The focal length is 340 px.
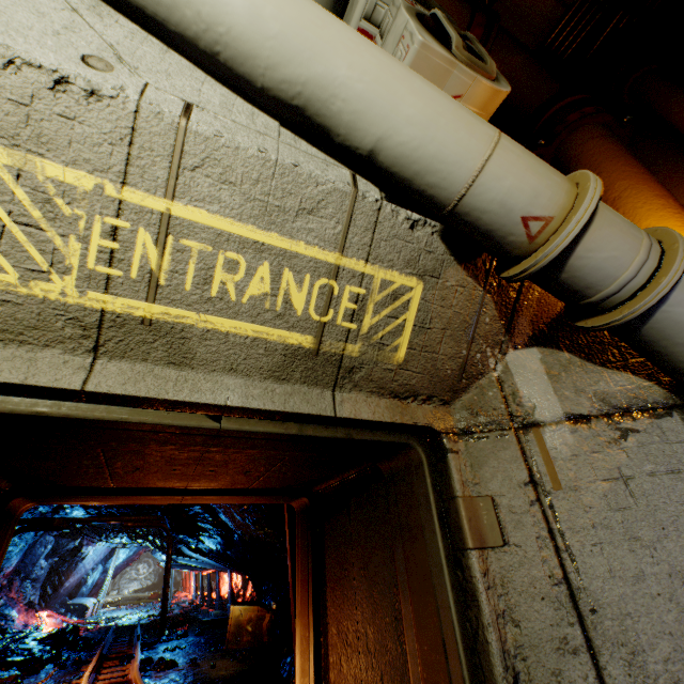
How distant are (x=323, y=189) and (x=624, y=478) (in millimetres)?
1680

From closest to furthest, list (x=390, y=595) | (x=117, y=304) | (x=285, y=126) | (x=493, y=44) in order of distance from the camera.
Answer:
(x=117, y=304) < (x=285, y=126) < (x=390, y=595) < (x=493, y=44)

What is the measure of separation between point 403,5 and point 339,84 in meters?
1.46

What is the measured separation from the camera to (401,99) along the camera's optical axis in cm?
114

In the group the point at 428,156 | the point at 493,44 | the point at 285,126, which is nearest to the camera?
the point at 428,156

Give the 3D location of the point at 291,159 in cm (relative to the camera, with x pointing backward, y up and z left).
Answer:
(-123, 65, 18)

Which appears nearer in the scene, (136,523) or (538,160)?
(538,160)

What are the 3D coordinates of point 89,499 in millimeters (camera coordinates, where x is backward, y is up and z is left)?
(-2238, -1032, 1654)

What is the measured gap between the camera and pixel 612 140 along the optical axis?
9.71 ft

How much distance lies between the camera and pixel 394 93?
1.13m

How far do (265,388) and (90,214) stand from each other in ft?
2.58

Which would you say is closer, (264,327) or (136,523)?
(264,327)

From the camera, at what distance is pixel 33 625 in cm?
1213

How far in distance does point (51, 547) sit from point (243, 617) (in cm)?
1391

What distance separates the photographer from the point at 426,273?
1.51m

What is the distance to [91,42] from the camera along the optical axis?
107 centimetres

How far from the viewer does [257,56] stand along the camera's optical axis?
1137 millimetres

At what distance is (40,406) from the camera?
1.07 meters

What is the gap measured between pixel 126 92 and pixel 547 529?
83.7 inches

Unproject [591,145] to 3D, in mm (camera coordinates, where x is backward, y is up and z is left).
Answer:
(-3004, 1723, -2192)

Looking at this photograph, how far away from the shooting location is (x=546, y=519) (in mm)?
1392

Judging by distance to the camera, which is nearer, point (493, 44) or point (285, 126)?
point (285, 126)

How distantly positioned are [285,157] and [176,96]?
38 cm
